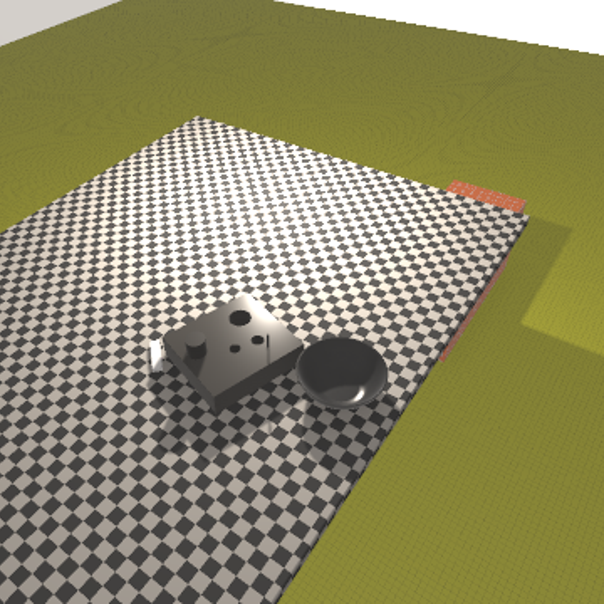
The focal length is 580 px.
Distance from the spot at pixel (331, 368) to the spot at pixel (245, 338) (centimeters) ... 17.0
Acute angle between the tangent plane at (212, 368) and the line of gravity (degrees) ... 90
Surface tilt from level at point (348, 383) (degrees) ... 1
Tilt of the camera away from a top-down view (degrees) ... 47
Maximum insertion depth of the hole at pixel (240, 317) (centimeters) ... 2.4
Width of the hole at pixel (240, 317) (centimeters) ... 4.5
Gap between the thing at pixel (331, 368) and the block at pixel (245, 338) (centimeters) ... 1.0
